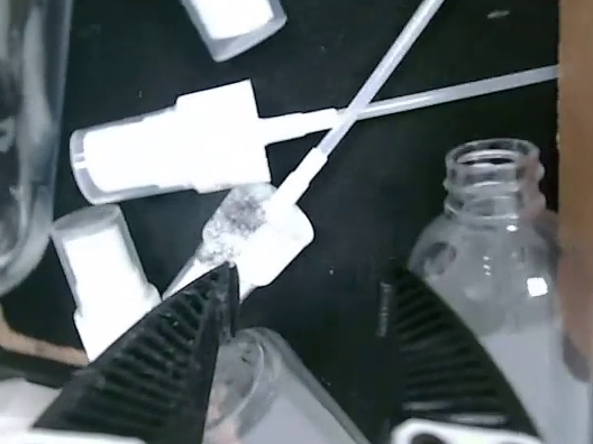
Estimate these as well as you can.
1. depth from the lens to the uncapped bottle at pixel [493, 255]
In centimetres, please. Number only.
12
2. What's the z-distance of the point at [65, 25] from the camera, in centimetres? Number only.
11
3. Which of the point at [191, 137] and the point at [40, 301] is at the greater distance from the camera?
point at [40, 301]
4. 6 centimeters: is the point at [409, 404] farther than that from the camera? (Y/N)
Y
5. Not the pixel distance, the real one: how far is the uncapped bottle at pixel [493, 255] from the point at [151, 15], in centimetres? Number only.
9
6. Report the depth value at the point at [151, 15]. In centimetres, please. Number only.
11
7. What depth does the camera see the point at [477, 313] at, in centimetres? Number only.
12
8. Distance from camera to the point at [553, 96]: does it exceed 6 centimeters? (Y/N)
Y
